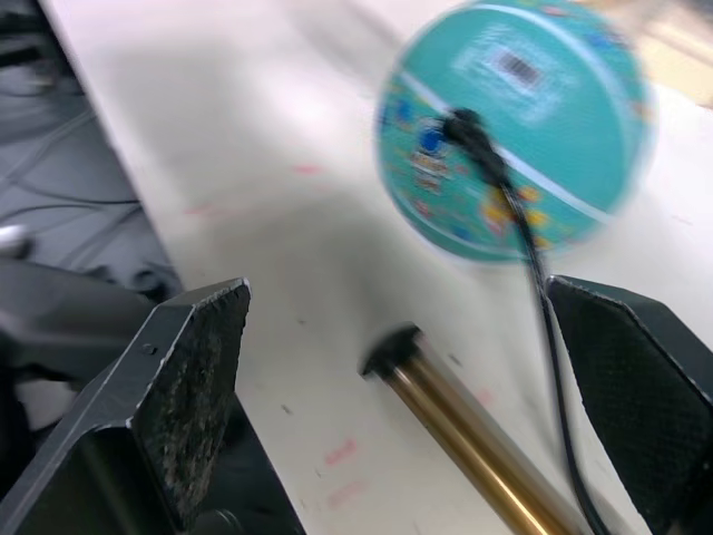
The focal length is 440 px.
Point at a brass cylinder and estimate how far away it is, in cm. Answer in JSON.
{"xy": [457, 434], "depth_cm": 22.1}
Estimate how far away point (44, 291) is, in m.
0.389
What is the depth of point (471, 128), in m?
0.231
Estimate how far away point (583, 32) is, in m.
0.217
